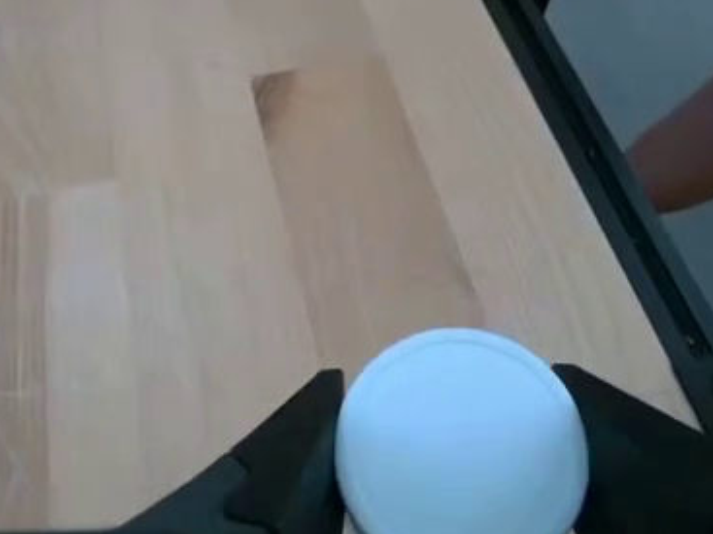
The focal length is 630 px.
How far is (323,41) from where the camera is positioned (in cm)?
22.2

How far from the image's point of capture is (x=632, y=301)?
6.80 inches

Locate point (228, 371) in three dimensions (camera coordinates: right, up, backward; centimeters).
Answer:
(-3.3, -2.7, -16.4)

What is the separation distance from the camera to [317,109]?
0.21m

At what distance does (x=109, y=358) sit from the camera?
16.6 centimetres

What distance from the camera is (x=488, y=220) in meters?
0.19

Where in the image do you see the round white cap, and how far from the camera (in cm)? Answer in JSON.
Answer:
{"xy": [364, 447], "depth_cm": 8.4}

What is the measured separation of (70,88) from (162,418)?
0.393ft

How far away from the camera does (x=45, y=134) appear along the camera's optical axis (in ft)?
0.67

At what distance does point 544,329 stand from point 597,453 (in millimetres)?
89

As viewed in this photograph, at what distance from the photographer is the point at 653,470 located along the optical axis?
6.8cm

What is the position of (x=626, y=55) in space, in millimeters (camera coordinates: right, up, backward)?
(571, 447, -1306)

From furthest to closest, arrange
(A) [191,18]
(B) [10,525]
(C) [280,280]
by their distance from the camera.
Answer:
1. (A) [191,18]
2. (C) [280,280]
3. (B) [10,525]

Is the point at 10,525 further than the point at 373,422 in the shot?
Yes

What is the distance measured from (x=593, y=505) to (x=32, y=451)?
5.22 inches

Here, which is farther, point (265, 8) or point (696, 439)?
point (265, 8)

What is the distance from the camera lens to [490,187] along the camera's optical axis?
19.2 centimetres

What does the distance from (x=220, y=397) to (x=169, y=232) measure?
5.3cm
